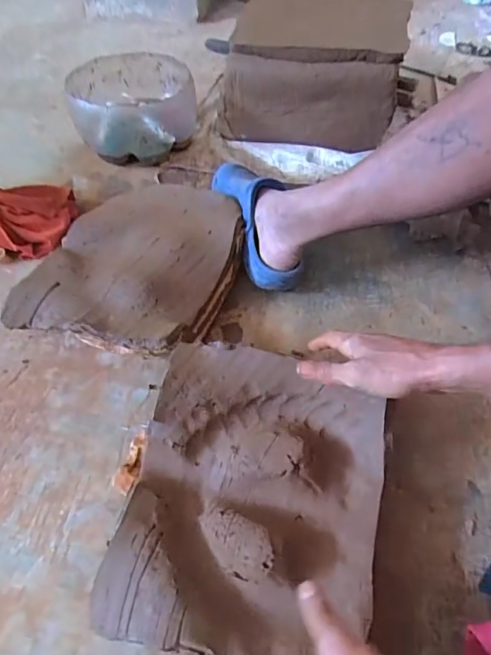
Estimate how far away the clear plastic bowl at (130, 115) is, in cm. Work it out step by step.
Endpoints: (67, 107), (197, 107)
True span ≈ 26.9 cm
Span in pixels = 197 - 67 = 130 px
Focal length ≈ 440 px
Depth = focal length × true span / span in pixels = 440 × 26.9 / 130 = 91.0 cm
